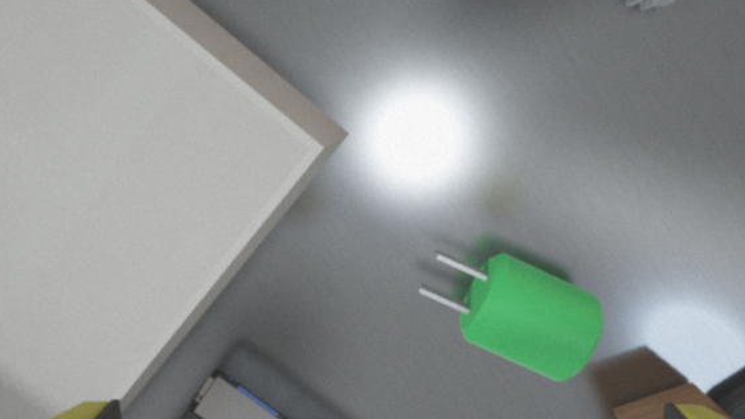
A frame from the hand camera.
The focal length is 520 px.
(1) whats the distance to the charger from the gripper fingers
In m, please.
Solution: 0.076
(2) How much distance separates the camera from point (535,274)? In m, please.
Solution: 0.166
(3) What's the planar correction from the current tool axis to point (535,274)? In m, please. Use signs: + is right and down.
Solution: 0.045, -0.003
